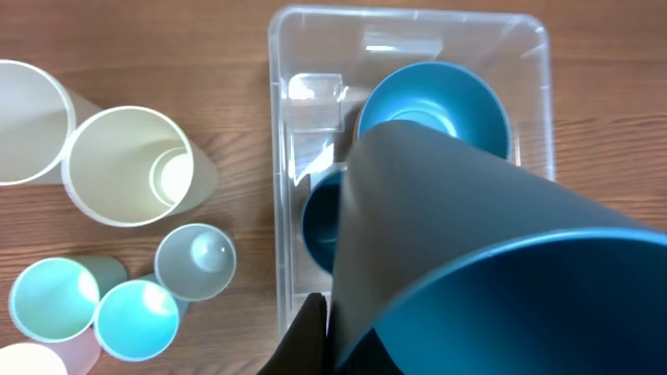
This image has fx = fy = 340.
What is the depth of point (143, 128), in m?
0.297
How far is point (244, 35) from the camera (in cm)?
43.1
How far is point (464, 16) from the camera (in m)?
0.326
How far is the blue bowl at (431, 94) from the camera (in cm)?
37.7
